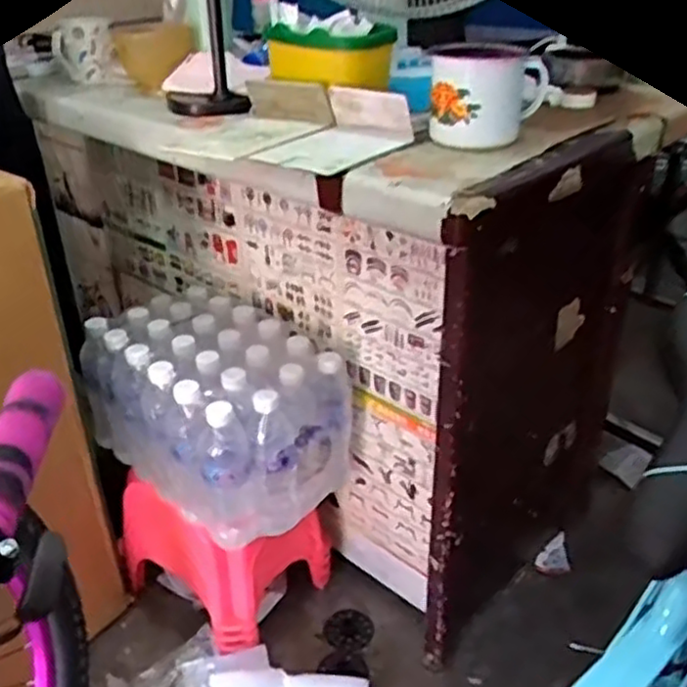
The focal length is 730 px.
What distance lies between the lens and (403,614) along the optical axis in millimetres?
1182

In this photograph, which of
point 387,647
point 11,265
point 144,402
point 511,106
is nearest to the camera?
point 511,106

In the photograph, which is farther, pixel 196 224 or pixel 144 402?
pixel 196 224

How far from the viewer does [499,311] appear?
104.3 centimetres

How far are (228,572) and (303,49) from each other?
2.285ft

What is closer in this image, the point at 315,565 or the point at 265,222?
the point at 265,222

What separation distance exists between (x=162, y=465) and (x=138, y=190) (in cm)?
51.5

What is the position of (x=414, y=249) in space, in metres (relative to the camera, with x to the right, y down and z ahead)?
(0.083, -0.111, 0.856)

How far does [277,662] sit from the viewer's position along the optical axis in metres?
1.11

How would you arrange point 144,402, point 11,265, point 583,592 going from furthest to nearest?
1. point 583,592
2. point 144,402
3. point 11,265

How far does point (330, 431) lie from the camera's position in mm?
996

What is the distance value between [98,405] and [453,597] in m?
0.64

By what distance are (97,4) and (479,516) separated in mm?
1160

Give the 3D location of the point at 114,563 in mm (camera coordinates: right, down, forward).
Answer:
(-351, 337, 1121)

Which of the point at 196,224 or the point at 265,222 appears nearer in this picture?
the point at 265,222

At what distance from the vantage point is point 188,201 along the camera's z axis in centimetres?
115.9

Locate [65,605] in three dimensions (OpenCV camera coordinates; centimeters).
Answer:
(-32.6, 30.6, 85.5)

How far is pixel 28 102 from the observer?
1111mm

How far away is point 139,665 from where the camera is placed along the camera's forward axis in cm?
113.1

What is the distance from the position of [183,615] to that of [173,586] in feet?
0.26

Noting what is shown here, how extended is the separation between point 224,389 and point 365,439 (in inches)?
10.26

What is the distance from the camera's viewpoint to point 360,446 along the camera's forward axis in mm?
1109

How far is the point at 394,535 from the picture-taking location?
3.712ft
